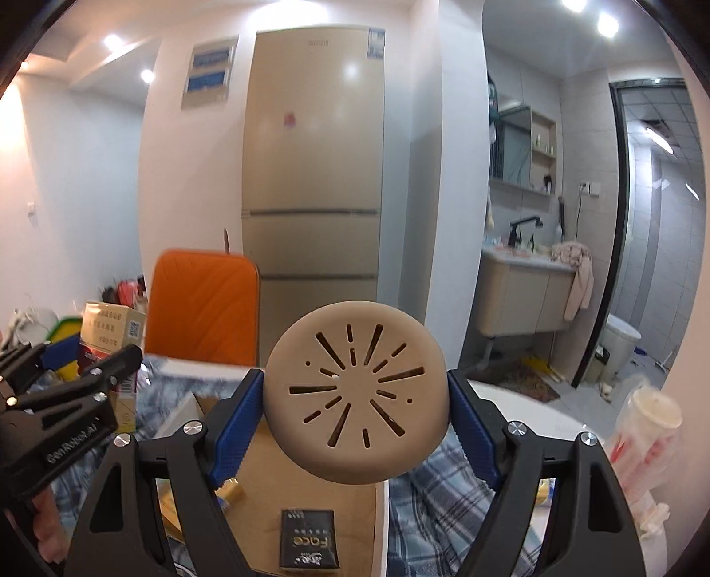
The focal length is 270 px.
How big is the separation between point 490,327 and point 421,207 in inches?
27.42

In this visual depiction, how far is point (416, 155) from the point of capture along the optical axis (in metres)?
1.258

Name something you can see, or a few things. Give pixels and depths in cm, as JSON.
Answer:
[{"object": "plaid cloth", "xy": [435, 484], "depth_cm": 21.1}]

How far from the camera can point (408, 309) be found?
146.2 centimetres

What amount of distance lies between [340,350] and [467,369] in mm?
1826

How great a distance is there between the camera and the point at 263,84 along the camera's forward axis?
738 millimetres

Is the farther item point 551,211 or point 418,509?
point 551,211

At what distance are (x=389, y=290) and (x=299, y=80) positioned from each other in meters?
1.243

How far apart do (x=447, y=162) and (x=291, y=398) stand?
114.3cm

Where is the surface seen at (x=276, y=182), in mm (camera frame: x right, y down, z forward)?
(-280, -418, 883)

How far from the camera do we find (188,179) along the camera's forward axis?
125.3cm

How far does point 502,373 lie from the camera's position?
1.647 meters

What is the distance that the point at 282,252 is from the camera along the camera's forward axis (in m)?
0.976

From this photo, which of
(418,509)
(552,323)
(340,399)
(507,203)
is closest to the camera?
(340,399)

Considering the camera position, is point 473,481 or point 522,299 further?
point 522,299

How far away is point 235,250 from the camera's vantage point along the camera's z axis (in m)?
1.430

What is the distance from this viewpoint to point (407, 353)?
10.9 cm

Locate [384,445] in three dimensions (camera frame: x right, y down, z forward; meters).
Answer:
(0.011, 0.054, 0.090)
